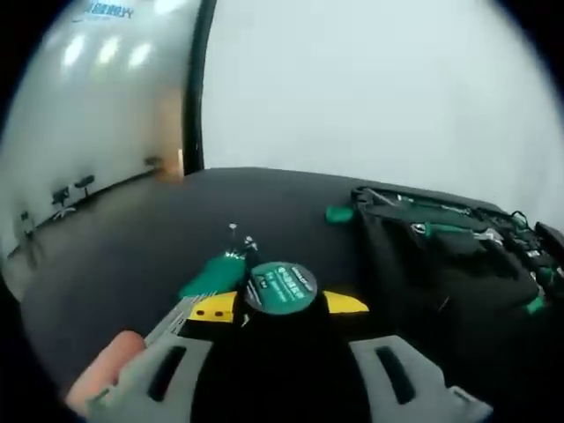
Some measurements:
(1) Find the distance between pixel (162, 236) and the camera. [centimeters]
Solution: It's roughly 18.5 cm from the lens.
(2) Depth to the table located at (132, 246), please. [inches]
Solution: The table located at (132, 246) sits about 6.2 in away.
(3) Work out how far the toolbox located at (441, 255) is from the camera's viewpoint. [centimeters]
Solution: The camera is 11.8 cm from the toolbox located at (441, 255).
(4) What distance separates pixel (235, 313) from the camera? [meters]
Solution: Its depth is about 0.088 m.
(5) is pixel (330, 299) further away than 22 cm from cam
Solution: No.
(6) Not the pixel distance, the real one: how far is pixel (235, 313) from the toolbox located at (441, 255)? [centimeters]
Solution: About 17.0 cm, straight-line.
